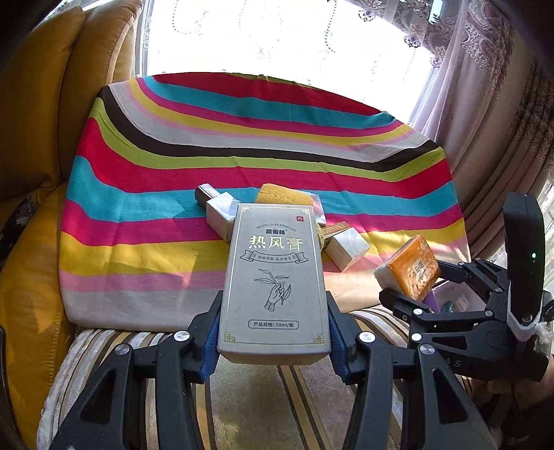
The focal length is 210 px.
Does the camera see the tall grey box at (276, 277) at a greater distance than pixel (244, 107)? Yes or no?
no
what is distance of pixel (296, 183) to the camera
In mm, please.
Looks like 381mm.
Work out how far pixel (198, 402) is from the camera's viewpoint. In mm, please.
Estimated at 103mm.
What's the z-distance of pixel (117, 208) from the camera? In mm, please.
About 255mm.
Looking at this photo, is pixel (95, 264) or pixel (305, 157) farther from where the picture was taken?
I think pixel (305, 157).
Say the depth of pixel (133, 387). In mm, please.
Around 49mm.
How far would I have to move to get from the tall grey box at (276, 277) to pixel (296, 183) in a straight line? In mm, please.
The distance is about 304mm.
